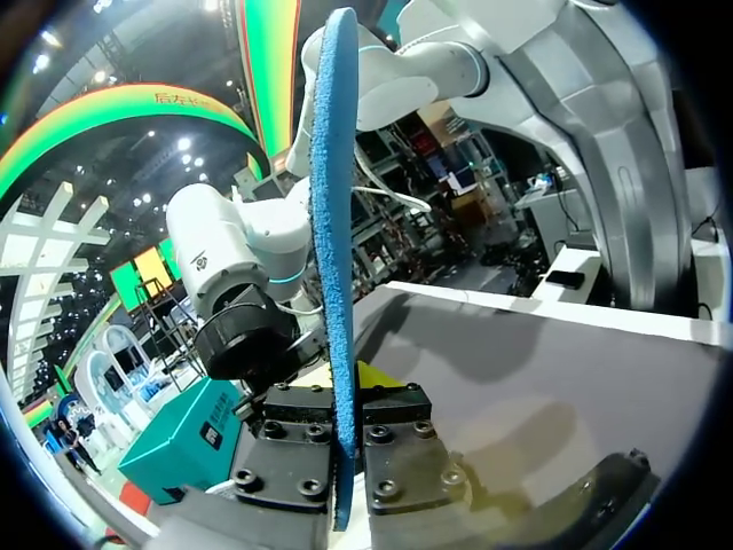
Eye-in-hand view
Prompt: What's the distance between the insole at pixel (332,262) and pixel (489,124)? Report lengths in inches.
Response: 20.3 inches

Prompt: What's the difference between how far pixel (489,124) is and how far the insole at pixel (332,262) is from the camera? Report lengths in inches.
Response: 12.2 inches

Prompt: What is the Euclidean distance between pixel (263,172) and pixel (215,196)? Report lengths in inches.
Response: 274.5 inches

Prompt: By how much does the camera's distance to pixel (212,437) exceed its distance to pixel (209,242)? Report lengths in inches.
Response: 5.3 inches

